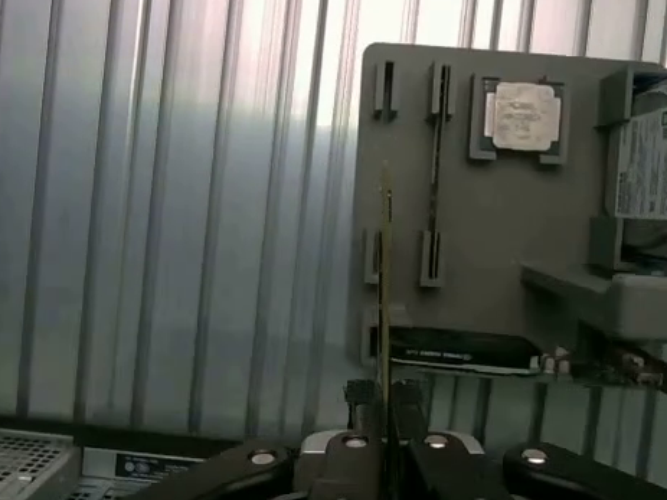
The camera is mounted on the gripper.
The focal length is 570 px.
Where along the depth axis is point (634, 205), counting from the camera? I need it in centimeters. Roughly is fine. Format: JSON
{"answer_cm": 32}

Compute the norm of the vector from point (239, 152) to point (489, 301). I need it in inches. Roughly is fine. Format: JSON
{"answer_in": 8}

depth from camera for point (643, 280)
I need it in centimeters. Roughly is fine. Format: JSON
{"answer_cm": 24}

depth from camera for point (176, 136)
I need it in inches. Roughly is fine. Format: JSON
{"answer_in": 15}

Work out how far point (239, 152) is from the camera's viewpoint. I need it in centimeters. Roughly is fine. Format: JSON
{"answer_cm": 38}

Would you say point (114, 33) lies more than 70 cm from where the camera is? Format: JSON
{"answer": false}

